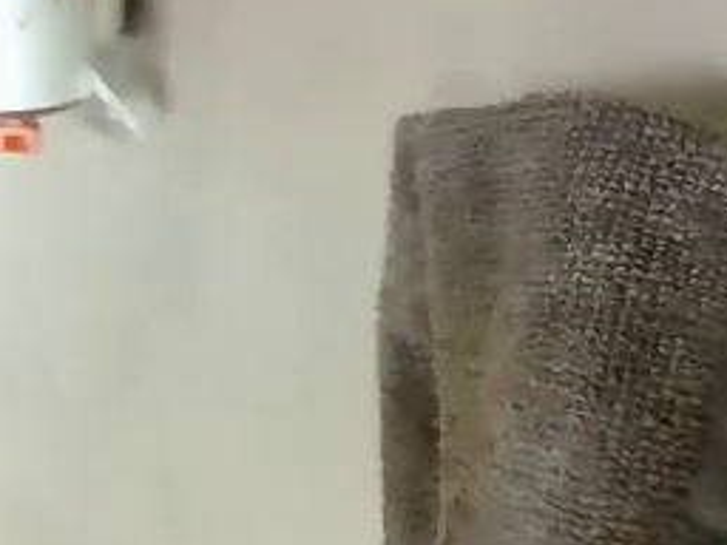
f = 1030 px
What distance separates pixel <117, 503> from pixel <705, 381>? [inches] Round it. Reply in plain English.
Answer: The distance of pixel <117, 503> from pixel <705, 381> is about 11 in.
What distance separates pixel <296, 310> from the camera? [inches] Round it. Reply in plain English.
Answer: Measured from the camera, pixel <296, 310> is 10 in away.
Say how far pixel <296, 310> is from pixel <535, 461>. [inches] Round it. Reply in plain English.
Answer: The estimated distance from pixel <535, 461> to pixel <296, 310> is 5 in.
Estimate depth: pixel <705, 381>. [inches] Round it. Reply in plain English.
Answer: Seen from the camera, pixel <705, 381> lies at a depth of 5 in.
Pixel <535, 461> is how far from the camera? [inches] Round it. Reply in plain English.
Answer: Pixel <535, 461> is at a depth of 6 in.
